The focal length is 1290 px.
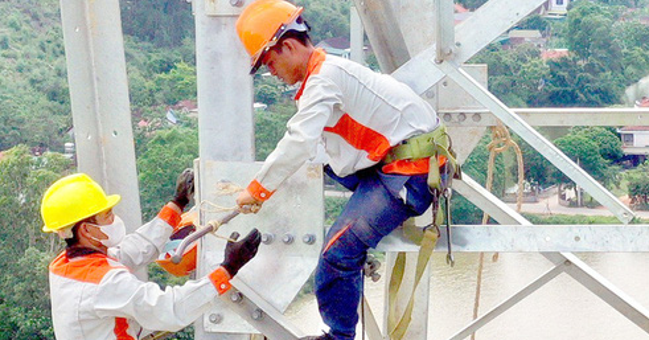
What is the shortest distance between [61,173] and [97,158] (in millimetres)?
26110

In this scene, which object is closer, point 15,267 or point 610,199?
point 610,199

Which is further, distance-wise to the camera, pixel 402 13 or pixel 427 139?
pixel 402 13

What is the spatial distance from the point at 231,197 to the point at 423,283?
12.3 ft

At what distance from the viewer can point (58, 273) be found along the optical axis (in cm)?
482

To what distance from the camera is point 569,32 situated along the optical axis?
53.7m

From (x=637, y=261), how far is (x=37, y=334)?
17.6m

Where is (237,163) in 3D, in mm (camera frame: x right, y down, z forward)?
(-314, -24, 4638)

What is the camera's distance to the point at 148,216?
3589 centimetres

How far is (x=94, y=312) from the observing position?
474 cm

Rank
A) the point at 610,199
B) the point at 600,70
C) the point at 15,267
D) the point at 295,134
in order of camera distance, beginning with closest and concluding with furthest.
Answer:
the point at 295,134, the point at 610,199, the point at 15,267, the point at 600,70

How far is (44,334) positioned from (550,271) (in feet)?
71.7

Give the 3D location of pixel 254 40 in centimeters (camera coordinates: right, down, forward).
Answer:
(-25, -46, 456)

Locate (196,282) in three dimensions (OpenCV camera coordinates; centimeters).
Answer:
(-46, 40, 460)

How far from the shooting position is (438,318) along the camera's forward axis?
102ft

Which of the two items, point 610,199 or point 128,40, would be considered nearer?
point 610,199

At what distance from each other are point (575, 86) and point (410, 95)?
4807cm

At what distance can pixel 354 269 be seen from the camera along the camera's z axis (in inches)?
190

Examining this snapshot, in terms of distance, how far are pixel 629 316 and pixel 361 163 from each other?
3475 millimetres

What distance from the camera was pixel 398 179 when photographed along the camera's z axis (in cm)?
487

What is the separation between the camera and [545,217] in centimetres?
3591

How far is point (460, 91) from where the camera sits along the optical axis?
742 centimetres

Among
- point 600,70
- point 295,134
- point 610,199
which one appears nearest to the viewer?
point 295,134
